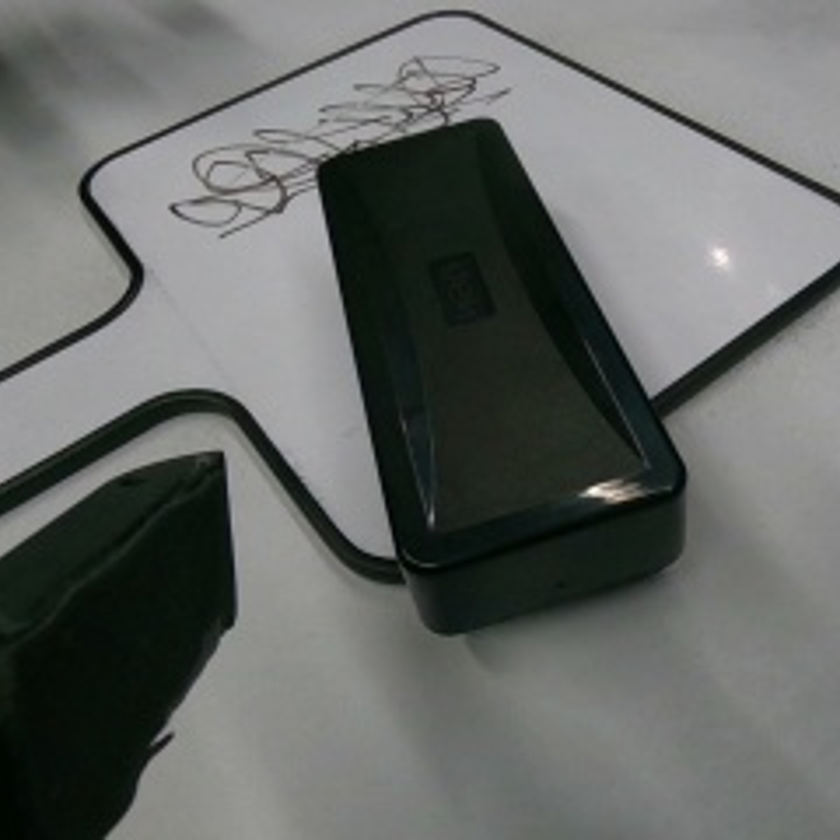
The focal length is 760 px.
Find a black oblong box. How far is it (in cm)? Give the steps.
Position in the image: (530, 463)
Endpoints: (366, 405), (610, 330)
Span in the image = √((610 - 366)² + (405 - 330)²) = 255 px
Real span ≈ 4.7 cm
Distance from the camera = focal length · real span / span in the image = 760 · 4.7 / 255 = 14.0 cm
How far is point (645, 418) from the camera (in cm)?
13.1
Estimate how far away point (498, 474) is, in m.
0.127
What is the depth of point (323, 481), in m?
0.166
